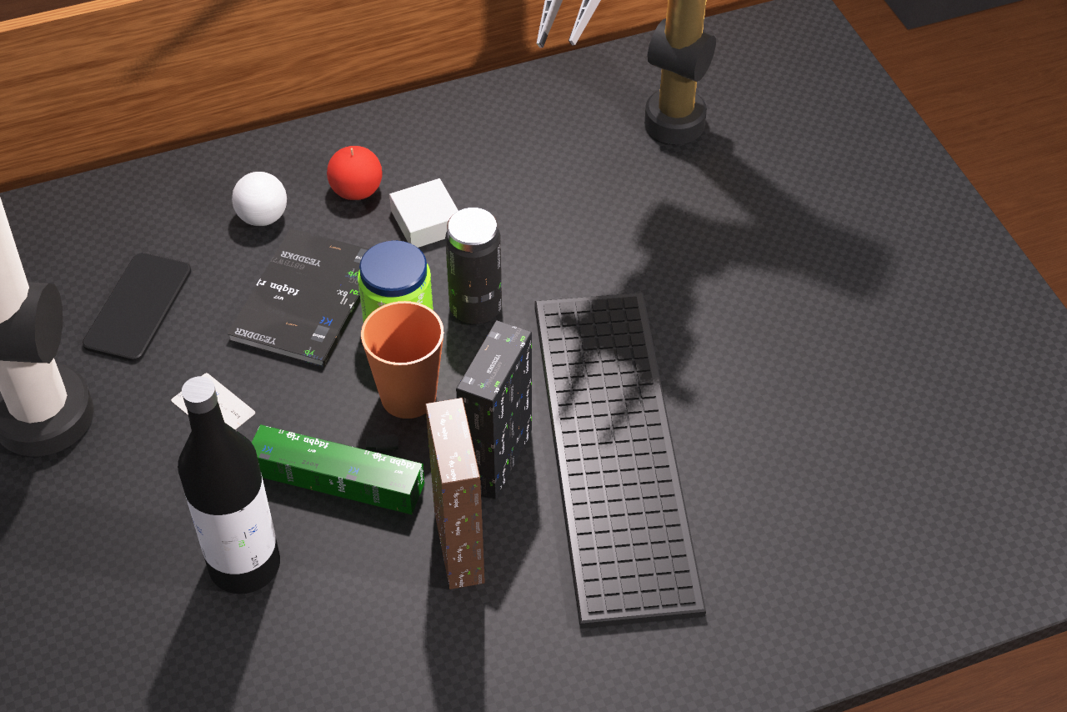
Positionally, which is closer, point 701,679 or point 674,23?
point 701,679

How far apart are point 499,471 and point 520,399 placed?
3.22 inches

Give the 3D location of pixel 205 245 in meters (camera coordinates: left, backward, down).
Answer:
(0.403, -1.980, -0.136)

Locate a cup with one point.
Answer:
[404,343]

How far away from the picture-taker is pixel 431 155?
2079 mm

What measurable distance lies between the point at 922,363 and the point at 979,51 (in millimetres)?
1759

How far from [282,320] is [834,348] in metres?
0.648

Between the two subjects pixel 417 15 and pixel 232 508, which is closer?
pixel 232 508

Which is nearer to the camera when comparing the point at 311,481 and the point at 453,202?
the point at 311,481

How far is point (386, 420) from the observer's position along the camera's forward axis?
181.5cm

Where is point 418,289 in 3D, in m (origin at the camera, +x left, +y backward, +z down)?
(0.129, -1.812, -0.075)

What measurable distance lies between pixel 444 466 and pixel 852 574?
46.4cm

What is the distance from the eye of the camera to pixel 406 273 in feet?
5.924

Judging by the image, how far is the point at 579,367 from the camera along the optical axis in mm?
1841

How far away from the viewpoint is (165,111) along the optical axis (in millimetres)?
2152

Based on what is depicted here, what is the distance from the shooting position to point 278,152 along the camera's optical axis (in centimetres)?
208.2

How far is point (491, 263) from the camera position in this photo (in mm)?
1825

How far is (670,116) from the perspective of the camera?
81.62 inches
